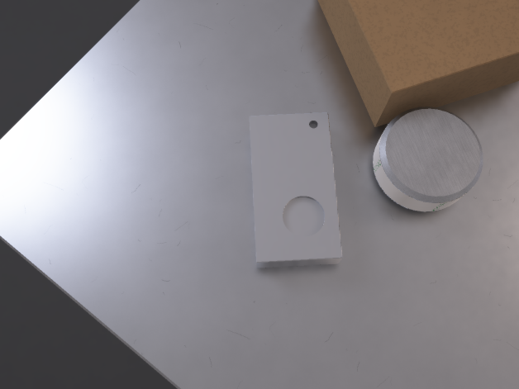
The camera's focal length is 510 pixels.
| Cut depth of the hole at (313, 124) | 0.6 cm |
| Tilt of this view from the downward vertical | 18° |
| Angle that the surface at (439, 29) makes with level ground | 0° |
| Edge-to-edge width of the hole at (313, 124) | 0.7 cm |
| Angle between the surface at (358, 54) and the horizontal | 90° |
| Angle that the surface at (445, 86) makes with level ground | 90° |
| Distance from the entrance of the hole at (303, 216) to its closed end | 0.3 cm |
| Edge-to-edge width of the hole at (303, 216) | 3.4 cm |
